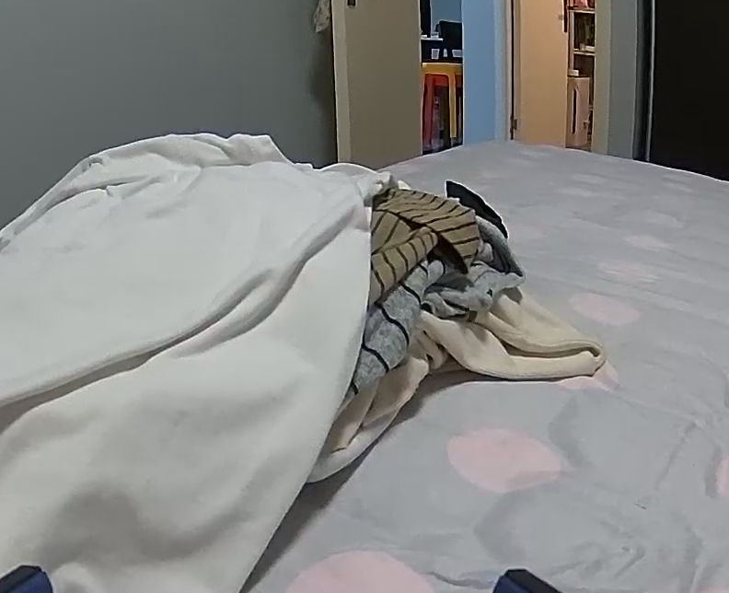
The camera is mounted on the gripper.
closer one? the point at (x=279, y=265) / the point at (x=72, y=60)
=> the point at (x=279, y=265)
Compute the depth of the point at (x=673, y=571) in camera coordinates. (Unit: feet)
=> 1.0 feet
does the point at (x=7, y=26) sit further than 2 feet away from the lens
=> yes
Compute the depth of the point at (x=497, y=440) in camera coordinates. (Unit: feet)
=> 1.4 feet
is the camera less than 11 feet away from the point at (x=278, y=109)
=> yes
